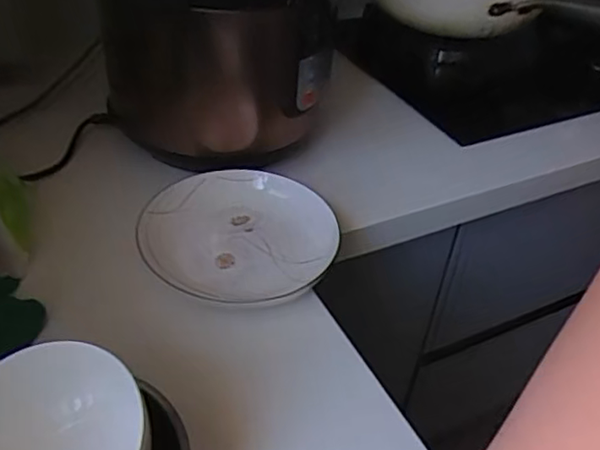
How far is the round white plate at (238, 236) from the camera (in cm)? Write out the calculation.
Edges: (137, 236), (340, 236)
Actual size ≈ 21.0 cm
Size in pixels = 340 - 137 = 203 px
Focal length ≈ 620 px
Distance from the camera = focal length * actual size / size in pixels = 620 * 21.0 / 203 = 64.1 cm
